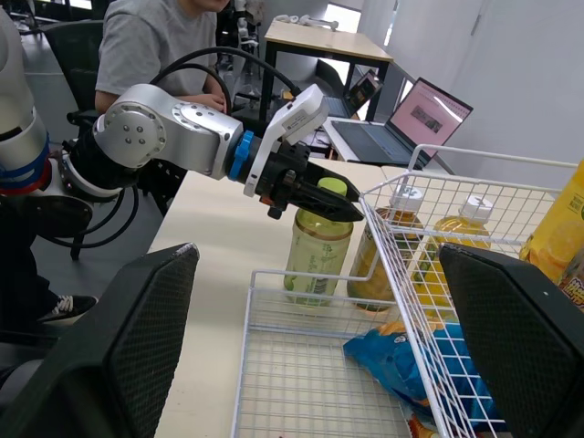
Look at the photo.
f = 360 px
pixel (34, 160) camera depth - 313mm
farther one between pixel (134, 352) and pixel (286, 394) - pixel (286, 394)
pixel (320, 322) camera range - 395mm
camera depth of pixel (329, 190) - 338mm
distance from camera to pixel (170, 299) - 81mm
pixel (257, 157) to pixel (286, 394) straight line - 212mm
